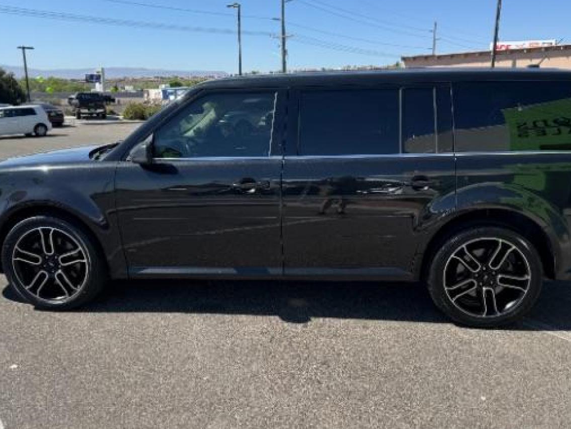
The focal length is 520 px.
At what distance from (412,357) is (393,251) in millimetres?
771

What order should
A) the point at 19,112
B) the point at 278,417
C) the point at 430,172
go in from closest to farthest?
the point at 278,417
the point at 430,172
the point at 19,112

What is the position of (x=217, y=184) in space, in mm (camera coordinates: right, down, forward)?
(-491, -220, 3778)

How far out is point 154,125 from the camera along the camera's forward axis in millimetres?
3893

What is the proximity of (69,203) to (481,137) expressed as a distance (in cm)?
309

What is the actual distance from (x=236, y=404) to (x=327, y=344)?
886 mm

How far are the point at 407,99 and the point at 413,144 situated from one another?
0.33m

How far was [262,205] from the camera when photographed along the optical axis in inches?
148

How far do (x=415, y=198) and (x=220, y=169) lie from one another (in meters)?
1.42

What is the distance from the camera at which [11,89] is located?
5428 centimetres

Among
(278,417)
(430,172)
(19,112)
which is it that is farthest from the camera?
(19,112)

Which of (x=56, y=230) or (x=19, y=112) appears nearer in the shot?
(x=56, y=230)

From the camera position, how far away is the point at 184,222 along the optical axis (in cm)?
387

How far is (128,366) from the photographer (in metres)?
3.33

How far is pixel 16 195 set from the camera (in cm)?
408

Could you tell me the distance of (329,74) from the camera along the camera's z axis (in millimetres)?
3809

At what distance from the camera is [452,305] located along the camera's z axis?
3772mm

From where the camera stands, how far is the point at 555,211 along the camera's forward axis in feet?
11.6

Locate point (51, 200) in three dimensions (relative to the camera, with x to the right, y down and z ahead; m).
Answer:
(-1.78, -0.11, 4.01)

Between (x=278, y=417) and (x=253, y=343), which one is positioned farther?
(x=253, y=343)

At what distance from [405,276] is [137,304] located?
2.18 metres

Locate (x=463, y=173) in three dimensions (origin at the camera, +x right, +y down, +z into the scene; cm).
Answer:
(124, -29, 356)
